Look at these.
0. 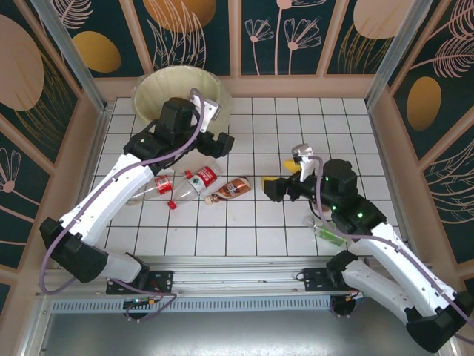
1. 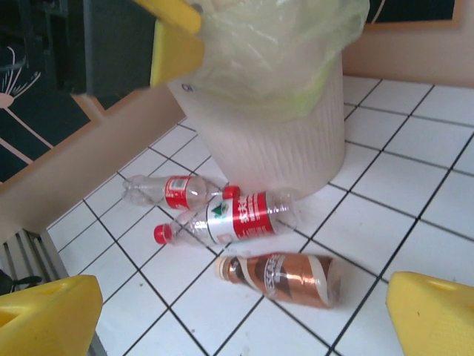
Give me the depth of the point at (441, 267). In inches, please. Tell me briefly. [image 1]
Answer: 13.0 in, roughly.
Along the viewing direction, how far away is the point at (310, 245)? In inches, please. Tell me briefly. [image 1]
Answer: Roughly 16.0 in.
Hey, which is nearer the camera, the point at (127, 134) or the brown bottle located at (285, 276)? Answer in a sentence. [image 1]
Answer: That would be the brown bottle located at (285, 276).
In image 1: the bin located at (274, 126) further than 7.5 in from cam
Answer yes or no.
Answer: yes
